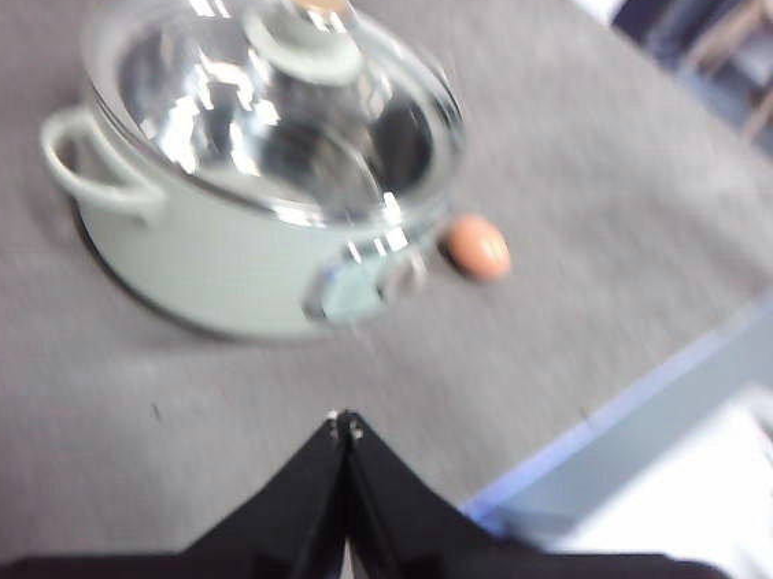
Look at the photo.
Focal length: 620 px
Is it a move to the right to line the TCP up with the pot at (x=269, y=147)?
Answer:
no
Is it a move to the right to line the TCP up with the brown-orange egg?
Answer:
yes
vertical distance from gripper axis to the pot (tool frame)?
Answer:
1.8 cm up
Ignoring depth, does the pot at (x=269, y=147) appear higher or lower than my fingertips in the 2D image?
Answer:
higher
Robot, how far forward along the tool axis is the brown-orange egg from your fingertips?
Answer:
about 40.7 cm
